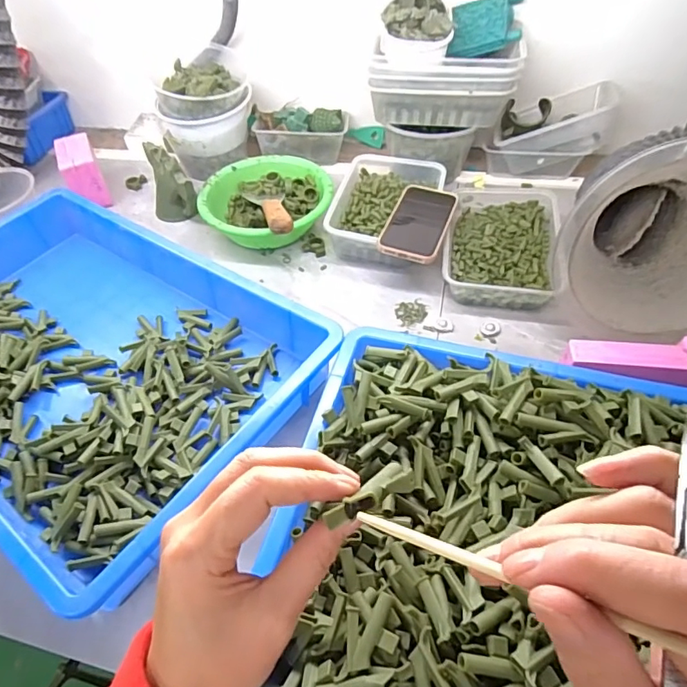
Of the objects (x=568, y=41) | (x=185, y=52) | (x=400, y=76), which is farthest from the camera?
(x=185, y=52)

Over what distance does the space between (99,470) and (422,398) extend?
34.4 cm

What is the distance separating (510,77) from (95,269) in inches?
25.92

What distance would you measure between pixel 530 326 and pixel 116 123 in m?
0.927

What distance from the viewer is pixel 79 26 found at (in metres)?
0.926

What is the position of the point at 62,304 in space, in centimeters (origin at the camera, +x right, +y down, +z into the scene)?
(-41.1, -5.6, 67.8)

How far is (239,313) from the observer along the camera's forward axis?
630 mm

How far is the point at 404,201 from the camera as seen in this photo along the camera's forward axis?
0.725 m

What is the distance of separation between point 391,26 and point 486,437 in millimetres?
603

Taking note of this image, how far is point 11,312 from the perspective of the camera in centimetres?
65.1

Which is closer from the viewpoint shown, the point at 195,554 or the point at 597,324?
the point at 195,554

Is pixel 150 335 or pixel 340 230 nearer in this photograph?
pixel 150 335

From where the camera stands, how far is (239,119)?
2.792 feet

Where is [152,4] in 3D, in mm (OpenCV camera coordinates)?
(-353, -617, 910)

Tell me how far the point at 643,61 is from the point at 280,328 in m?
0.695

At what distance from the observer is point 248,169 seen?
804mm

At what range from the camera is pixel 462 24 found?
2.509 ft

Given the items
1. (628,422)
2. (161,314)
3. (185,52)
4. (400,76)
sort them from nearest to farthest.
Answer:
1. (628,422)
2. (161,314)
3. (400,76)
4. (185,52)

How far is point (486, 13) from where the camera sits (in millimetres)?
760

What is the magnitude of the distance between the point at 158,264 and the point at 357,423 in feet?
1.266

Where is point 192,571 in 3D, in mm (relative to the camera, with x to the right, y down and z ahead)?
(-63, 95, 190)

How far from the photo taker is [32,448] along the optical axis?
49.2 centimetres

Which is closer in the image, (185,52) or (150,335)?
(150,335)
